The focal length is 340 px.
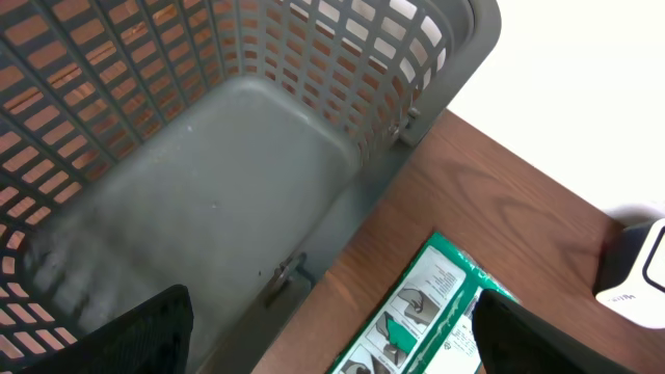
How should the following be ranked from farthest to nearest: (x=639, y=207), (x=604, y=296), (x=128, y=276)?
(x=639, y=207) > (x=604, y=296) > (x=128, y=276)

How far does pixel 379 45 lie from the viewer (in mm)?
337

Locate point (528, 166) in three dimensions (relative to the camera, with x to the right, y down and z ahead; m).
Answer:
(0.312, -0.034, 0.542)

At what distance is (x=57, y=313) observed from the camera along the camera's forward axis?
1.161ft

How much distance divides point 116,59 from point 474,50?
1.039 ft

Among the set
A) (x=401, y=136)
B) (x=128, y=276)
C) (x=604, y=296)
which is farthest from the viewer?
(x=604, y=296)

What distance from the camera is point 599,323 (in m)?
0.451

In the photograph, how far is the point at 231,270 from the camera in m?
0.402

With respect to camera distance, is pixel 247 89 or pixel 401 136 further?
pixel 247 89

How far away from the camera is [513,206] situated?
1.662 ft

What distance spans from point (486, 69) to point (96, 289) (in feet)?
1.860

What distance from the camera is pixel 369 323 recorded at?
39.4 cm

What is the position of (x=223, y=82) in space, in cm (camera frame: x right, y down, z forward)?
(-16.0, -15.0, 48.2)

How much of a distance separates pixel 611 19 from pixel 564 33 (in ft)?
0.141

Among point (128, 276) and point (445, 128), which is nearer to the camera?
point (128, 276)

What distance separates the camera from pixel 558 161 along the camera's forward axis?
20.28 inches

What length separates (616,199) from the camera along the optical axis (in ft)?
1.647

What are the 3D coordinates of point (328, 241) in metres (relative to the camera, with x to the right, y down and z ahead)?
(-0.003, 0.028, 0.177)

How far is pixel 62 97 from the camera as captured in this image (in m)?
0.295

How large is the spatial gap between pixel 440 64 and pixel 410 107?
0.327ft

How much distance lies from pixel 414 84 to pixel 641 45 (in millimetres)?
258

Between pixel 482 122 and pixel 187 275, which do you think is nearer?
pixel 187 275

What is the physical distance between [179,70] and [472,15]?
12.76 inches
